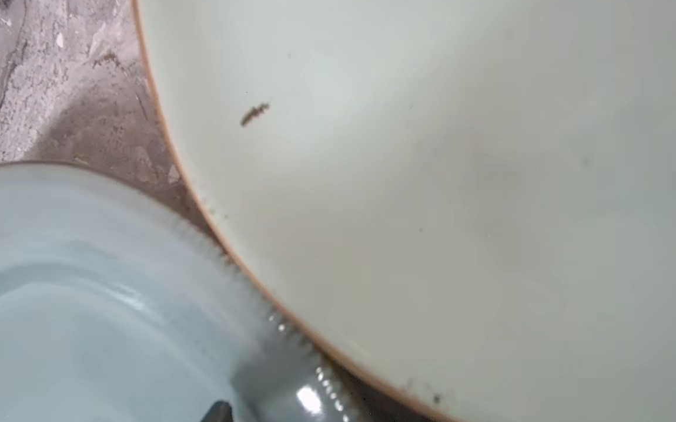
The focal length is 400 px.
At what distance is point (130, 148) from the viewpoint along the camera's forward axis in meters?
0.142

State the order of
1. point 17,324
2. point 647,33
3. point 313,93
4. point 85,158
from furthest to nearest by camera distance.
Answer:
point 85,158 → point 17,324 → point 313,93 → point 647,33

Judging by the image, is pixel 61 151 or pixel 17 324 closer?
pixel 17 324

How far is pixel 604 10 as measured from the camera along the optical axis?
70 millimetres

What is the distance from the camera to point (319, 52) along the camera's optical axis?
0.090 metres

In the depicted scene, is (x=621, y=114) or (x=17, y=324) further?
(x=17, y=324)

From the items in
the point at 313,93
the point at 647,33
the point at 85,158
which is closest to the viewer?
the point at 647,33

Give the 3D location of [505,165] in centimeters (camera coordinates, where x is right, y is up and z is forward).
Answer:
(3.3, 0.9, 8.0)

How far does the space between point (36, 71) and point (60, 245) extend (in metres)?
0.106

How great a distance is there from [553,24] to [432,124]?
0.027m

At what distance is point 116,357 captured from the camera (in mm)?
114

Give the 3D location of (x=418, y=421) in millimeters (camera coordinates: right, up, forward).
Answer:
(19, -48, 98)

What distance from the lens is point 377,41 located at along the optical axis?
0.285 feet

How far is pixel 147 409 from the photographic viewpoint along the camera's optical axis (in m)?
0.113

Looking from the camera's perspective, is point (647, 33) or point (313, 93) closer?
point (647, 33)

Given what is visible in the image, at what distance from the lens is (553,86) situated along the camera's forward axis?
0.075 meters

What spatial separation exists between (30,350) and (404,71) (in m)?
0.138

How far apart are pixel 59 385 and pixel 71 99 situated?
103 mm

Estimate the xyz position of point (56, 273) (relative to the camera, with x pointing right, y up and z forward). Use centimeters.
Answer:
(-8.3, -1.7, 11.4)

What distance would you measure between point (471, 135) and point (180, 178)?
3.70 inches

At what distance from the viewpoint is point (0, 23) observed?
18.1 centimetres

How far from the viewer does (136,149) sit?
14.0cm

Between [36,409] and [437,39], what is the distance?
0.156 metres
